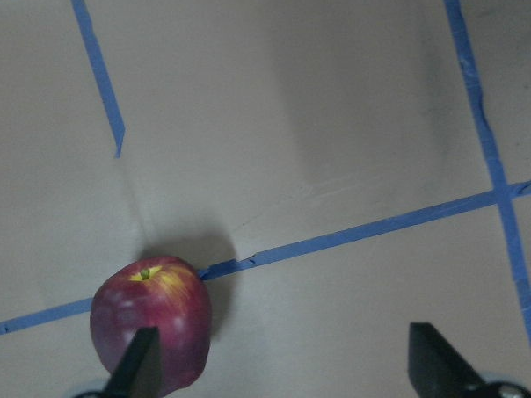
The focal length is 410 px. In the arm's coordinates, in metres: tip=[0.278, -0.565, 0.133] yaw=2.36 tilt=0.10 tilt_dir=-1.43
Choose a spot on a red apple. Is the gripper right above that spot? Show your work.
Red apple: at (158, 292)
Spot straight below the gripper: (282, 257)
Gap right in the image ≈ -0.073 m
Gap up in the image ≈ -0.008 m
Image right, in the arm's axes = (cos(yaw), sin(yaw)) = (cos(2.36), sin(2.36)) = (-0.710, 0.704)
Image up, in the arm's axes = (-sin(yaw), cos(yaw)) = (-0.704, -0.710)
Move = gap right * image right + gap up * image up = -0.073 * (-0.710, 0.704) + (-0.008) * (-0.704, -0.710) = (0.057, -0.046) m
Goal = tip + move = (0.278, -0.565) + (0.057, -0.046) = (0.335, -0.611) m
Length of the move = sqrt(0.057^2 + (-0.046)^2) = 0.073 m
Lined up (within 0.02 m)? 0.073 >= 0.02, so no
